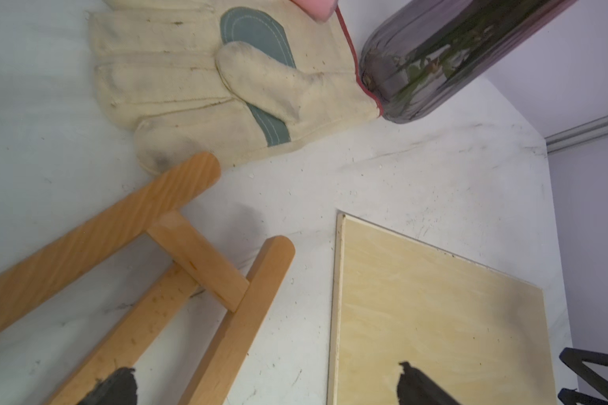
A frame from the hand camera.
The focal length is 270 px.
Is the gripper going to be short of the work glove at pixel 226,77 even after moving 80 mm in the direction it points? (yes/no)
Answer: Yes.
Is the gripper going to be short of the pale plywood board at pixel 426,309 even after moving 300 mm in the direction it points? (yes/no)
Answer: No.
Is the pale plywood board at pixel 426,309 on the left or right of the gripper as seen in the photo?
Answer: right
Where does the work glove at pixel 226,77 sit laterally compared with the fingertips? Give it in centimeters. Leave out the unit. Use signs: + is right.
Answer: -3.3
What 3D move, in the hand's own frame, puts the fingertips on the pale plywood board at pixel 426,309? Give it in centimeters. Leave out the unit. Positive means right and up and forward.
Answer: [16.4, -10.7, 15.5]
